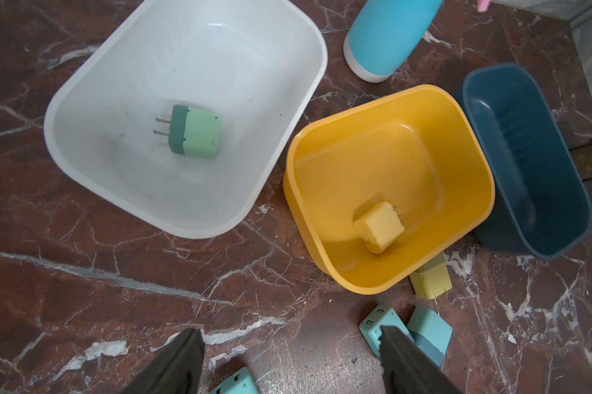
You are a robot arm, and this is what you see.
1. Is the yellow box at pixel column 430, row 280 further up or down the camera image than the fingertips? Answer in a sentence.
The yellow box at pixel column 430, row 280 is further up in the camera image.
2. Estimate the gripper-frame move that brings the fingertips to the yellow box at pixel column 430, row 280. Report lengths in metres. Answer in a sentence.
You'd move 0.167 metres to the right, 0.117 metres down and 0.154 metres forward.
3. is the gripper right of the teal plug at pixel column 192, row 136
yes
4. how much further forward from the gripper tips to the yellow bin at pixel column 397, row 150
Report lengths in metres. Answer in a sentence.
The approach depth from the fingertips to the yellow bin at pixel column 397, row 150 is about 0.267 metres.
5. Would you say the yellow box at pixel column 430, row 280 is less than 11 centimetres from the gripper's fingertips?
no
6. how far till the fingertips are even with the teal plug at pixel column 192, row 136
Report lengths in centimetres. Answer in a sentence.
In the pointing direction, the distance still to close between the jaws and the teal plug at pixel column 192, row 136 is 17.4 centimetres.
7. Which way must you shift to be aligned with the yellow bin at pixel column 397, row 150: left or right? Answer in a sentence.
To bring the tool in line with the yellow bin at pixel column 397, row 150, nudge it right.
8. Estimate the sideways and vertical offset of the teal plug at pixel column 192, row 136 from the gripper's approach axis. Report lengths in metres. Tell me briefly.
Shift 0.095 metres to the left and 0.038 metres up.
